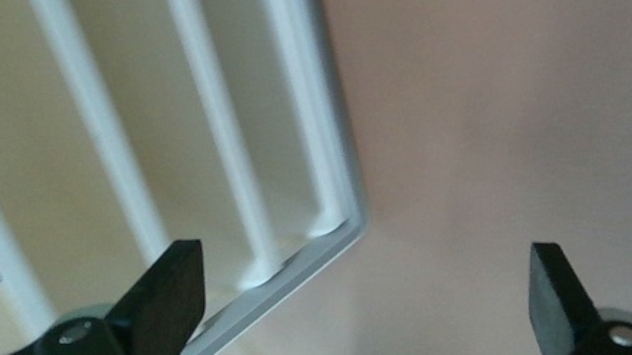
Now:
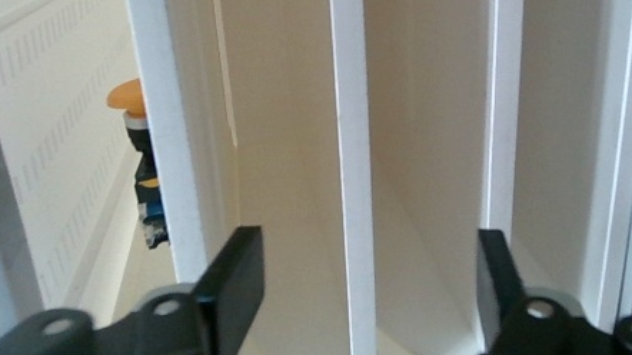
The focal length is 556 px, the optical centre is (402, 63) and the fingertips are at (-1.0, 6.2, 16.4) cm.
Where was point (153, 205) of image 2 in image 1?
out of view
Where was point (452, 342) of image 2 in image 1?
[242, 267]
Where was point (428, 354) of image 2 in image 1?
[228, 283]
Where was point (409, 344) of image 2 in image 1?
[213, 284]
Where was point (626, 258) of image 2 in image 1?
[337, 158]
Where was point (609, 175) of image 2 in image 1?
[306, 107]
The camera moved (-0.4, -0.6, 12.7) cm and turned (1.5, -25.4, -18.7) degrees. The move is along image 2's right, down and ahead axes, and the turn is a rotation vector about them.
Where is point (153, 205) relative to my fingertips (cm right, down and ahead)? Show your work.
Match in image 1: out of view, so can't triangulate
Depth by eye ≈ 24.9 cm
Right of the camera = (x - centre x) · depth / focal length = (153 - 402) · 24.9 / 556 = -11.2 cm
Down from the camera = (y - centre y) · depth / focal length = (205 - 63) · 24.9 / 556 = 6.4 cm
Offset = (right, down, depth) - fingertips = (-11.2, 6.4, 24.9) - (-1.0, 6.2, 16.4) = (-10.2, 0.2, 8.5) cm
Between the fingers? no
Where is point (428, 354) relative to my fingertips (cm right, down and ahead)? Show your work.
Match in image 1: (228, 283)
Lens distortion: small
Corrected for the turn = (228, 283) rotated by (-1.5, 25.4, 18.7) degrees = (415, 261)
Parallax in y = 261 - 354 = -93 px
Pixels from centre = 261 - 63 = 198 px
Depth = (focal length · move down - pixels from centre · move ahead) / parallax = (556 · (-0.6) - 198 · 12.7) / (-93) = (-333.6 - 2514.6) / (-93) = -2848.2 / (-93) = 30.6 cm
Right of the camera ≈ 1.5 cm
Down from the camera ≈ 16.2 cm
Offset = (right, down, depth) - fingertips = (1.5, 16.2, 30.6) - (-1.0, 6.2, 16.4) = (2.5, 10.0, 14.2) cm
Between the fingers? no
